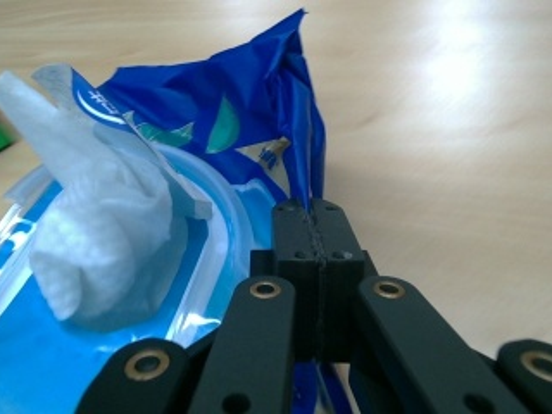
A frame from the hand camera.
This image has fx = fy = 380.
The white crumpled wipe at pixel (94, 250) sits 4.3in from the camera.
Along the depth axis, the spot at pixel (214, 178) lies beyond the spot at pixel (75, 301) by 2.3in.
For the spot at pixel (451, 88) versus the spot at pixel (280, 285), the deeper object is the spot at pixel (451, 88).
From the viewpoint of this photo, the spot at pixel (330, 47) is 9.5in away.
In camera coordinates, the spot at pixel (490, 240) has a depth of 5.7in.
